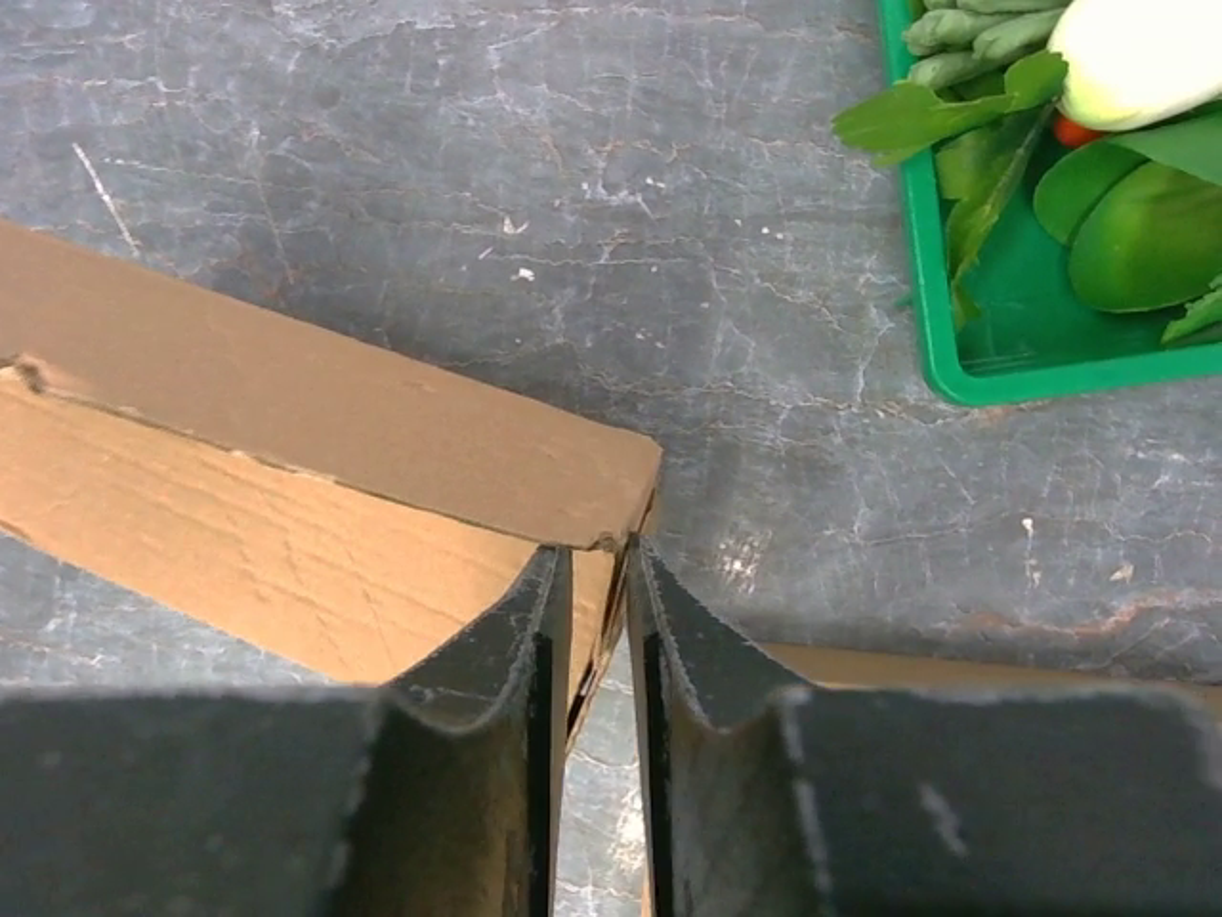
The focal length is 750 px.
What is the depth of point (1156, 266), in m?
0.316
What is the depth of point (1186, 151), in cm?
25.7
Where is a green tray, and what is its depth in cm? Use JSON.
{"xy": [1037, 344], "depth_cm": 33.8}
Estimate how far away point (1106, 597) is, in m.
0.343
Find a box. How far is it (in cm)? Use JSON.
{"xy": [210, 469], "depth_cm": 20.1}
